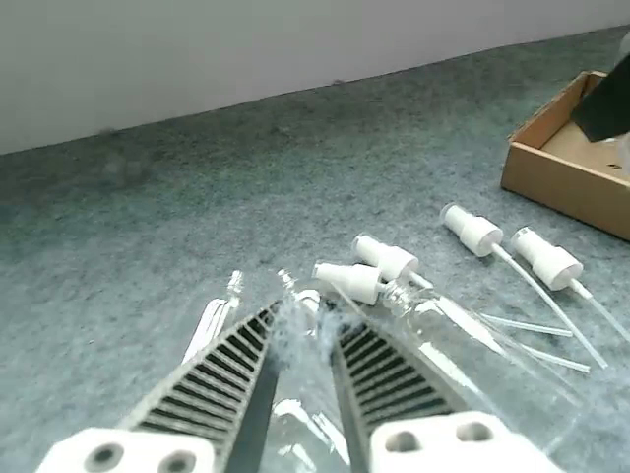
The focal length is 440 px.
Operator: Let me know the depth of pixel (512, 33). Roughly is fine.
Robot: It's 0.52 meters away.
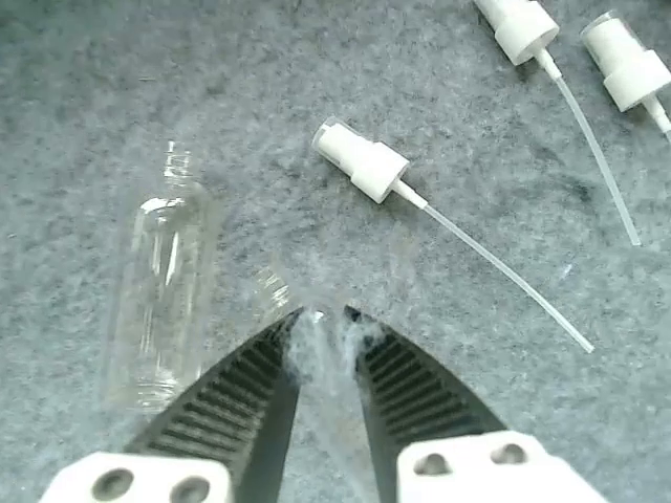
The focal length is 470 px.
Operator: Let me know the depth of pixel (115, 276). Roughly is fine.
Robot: It's 0.22 meters away.
